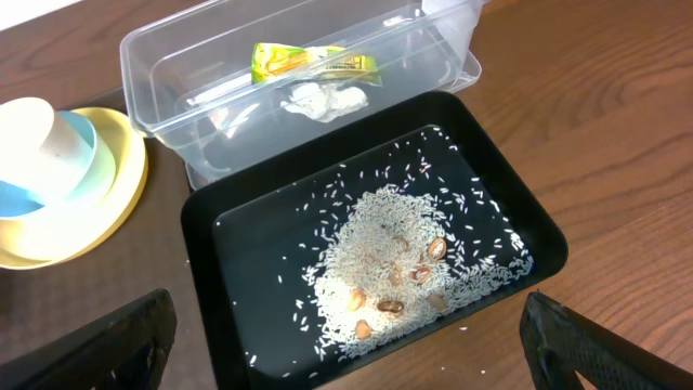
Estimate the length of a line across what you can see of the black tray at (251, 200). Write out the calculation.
Physical size: about 27.2 cm
Edges: (202, 312), (517, 176)
Size in the image = sqrt((517 - 202)^2 + (312 - 176)^2) = 343 px
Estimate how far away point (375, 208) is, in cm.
31.8
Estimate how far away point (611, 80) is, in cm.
34.5
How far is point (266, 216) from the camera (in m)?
0.330
